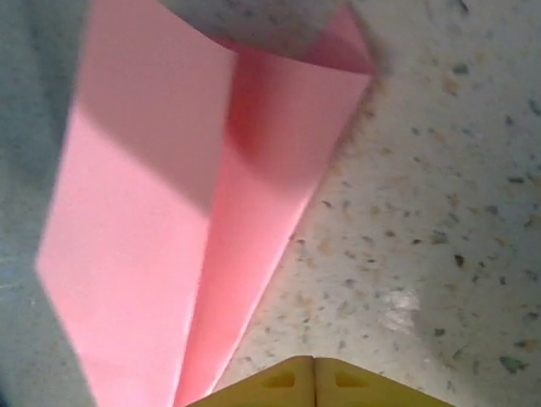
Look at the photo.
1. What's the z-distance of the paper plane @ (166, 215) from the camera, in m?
0.12 meters
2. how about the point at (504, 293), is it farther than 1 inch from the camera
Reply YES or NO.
YES
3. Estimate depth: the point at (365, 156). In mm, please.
100 millimeters
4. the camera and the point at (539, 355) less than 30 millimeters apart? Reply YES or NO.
NO
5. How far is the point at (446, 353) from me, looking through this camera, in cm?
9 centimeters
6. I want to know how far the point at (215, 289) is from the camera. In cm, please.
14 centimeters
